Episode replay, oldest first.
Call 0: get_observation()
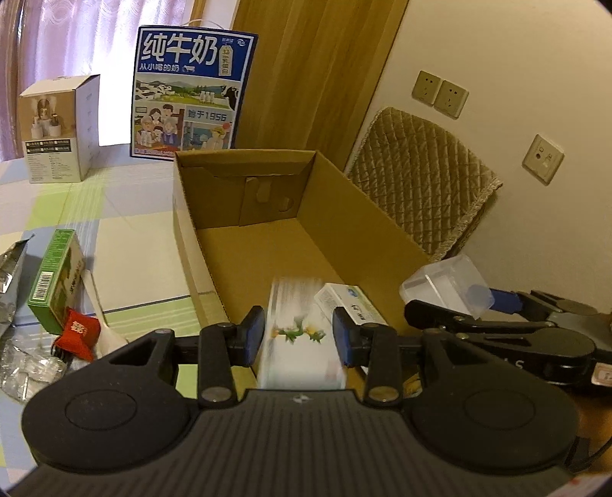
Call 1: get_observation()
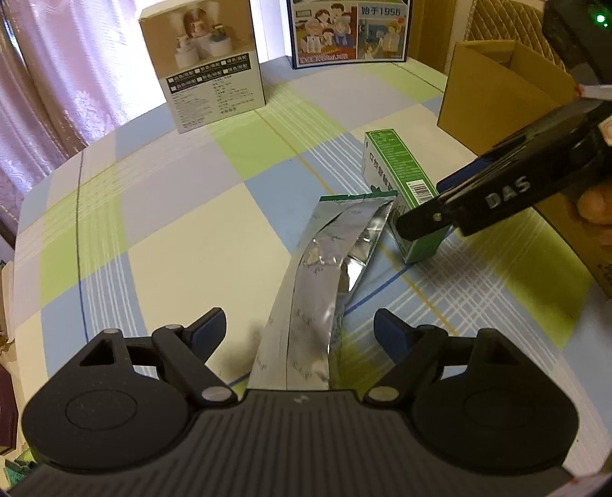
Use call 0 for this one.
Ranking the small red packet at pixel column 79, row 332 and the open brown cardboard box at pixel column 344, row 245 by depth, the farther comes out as the open brown cardboard box.
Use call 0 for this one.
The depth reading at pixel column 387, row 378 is 0.07 m.
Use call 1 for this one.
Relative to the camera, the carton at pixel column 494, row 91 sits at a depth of 0.23 m.
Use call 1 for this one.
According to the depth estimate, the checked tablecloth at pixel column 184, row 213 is 0.28 m from the camera.
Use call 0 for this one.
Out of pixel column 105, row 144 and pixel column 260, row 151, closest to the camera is pixel column 260, row 151.
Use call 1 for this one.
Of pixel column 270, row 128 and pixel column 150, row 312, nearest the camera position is pixel column 150, row 312.
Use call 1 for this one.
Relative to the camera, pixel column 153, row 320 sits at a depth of 0.22 m.
